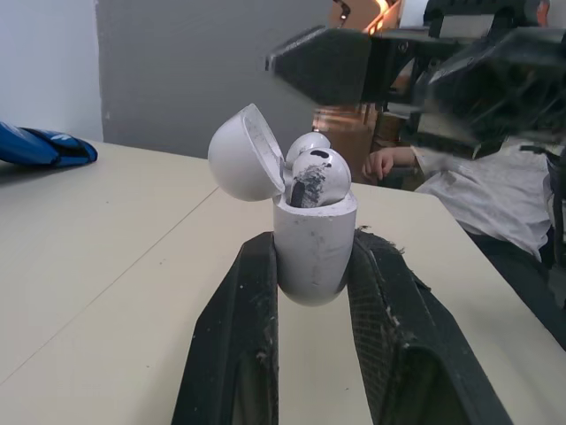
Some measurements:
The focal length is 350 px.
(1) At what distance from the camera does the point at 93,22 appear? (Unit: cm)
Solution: Roughly 71.9 cm
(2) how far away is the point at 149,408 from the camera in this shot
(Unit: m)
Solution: Roughly 0.195 m
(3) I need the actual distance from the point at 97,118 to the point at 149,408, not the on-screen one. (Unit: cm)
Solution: Roughly 75.0 cm
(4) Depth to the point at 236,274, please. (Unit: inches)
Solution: Roughly 2.9 in
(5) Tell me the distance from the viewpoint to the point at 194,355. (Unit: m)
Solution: Roughly 0.060 m
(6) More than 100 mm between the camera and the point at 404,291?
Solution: No
